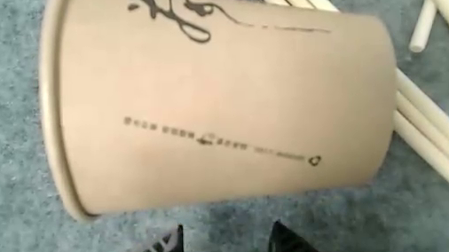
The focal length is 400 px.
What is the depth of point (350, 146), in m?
0.099
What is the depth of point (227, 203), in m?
0.148
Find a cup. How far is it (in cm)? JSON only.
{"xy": [220, 96], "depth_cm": 9.2}
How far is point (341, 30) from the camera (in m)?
0.100
